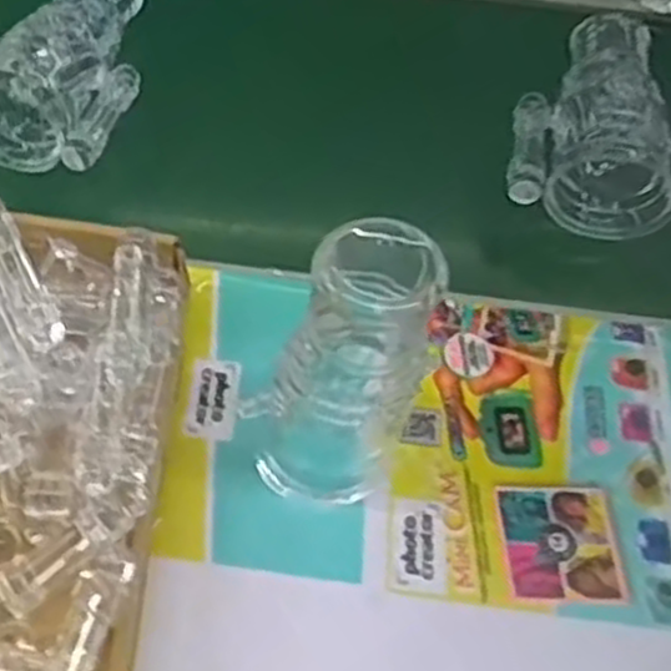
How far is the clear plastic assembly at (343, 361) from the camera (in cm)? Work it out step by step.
Opposite edges: (403, 221), (289, 495)
Physical span: about 14.1 cm
Span in the image = sqrt((403 - 289)^2 + (495 - 221)^2) = 297 px
Focal length: about 960 px
Distance from the camera = focal length * physical span / span in the image = 960 * 14.1 / 297 = 45.6 cm
